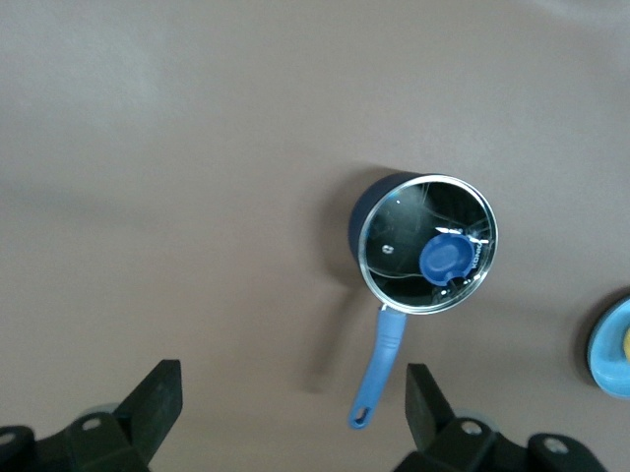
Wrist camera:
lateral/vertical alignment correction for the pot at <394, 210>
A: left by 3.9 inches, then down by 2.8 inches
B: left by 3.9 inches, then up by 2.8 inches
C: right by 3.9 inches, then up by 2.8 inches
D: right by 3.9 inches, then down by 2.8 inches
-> C: right by 3.9 inches, then up by 2.8 inches
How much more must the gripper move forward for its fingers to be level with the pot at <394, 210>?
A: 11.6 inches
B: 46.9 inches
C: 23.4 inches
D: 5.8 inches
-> A: 11.6 inches
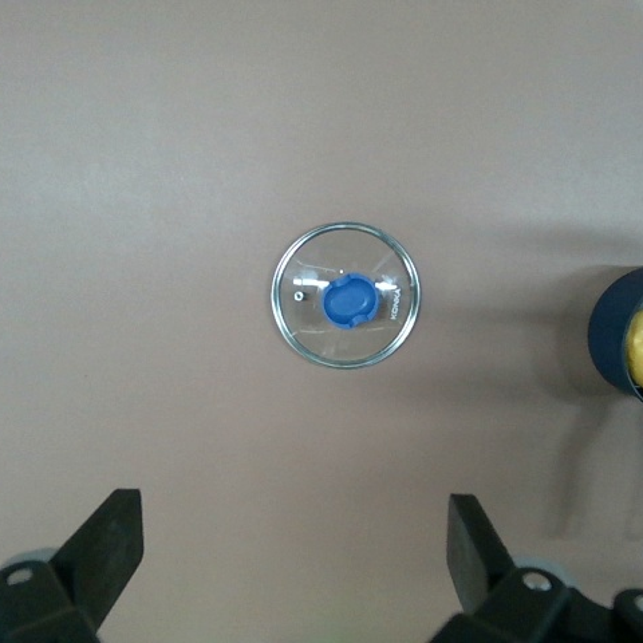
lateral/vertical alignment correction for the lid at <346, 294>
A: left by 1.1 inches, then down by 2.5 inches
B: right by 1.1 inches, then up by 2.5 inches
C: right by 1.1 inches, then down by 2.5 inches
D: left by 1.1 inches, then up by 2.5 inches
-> B: right by 1.1 inches, then up by 2.5 inches
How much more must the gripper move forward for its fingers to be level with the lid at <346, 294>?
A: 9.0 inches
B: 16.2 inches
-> B: 16.2 inches
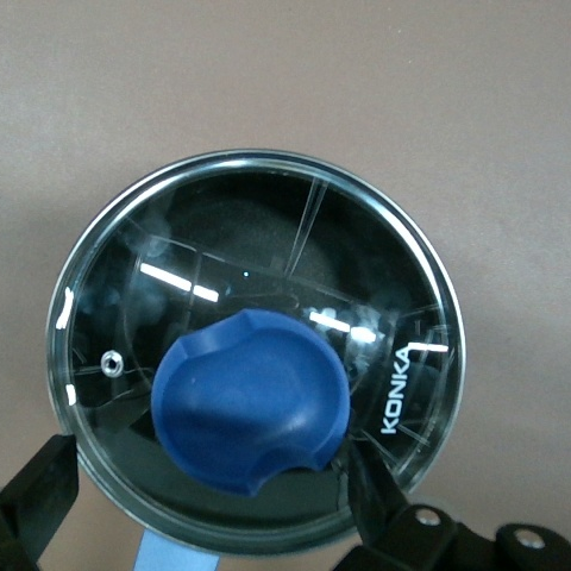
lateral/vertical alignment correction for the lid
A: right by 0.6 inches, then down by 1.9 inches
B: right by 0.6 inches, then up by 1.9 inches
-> B: right by 0.6 inches, then up by 1.9 inches
